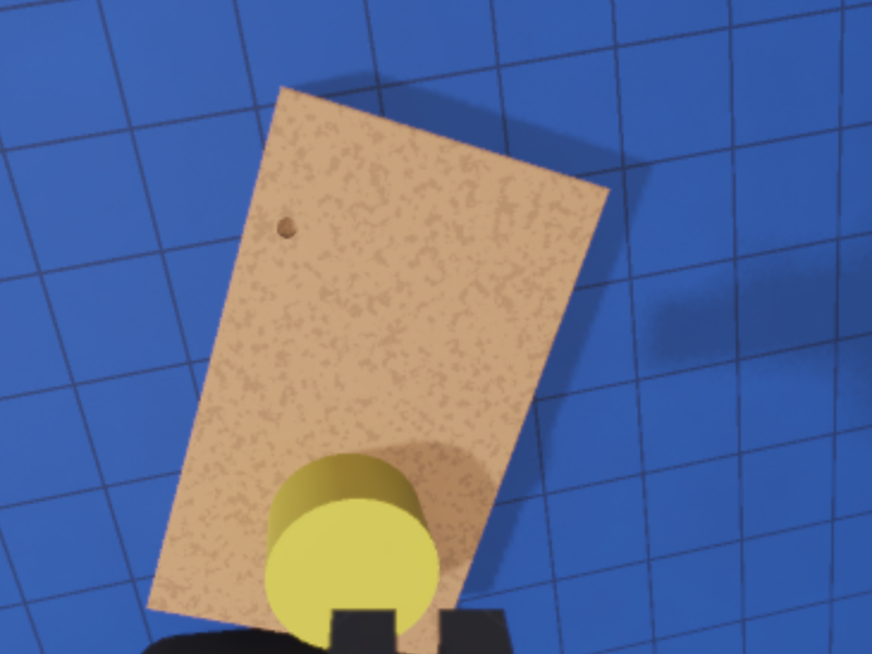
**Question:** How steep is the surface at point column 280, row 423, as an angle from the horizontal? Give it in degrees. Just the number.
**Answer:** 0

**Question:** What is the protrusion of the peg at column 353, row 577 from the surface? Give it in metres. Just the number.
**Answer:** 0.021

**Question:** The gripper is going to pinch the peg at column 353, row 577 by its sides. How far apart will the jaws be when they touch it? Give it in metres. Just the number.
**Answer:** 0.036

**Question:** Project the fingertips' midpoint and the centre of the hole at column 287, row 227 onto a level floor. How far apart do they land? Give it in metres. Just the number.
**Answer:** 0.047

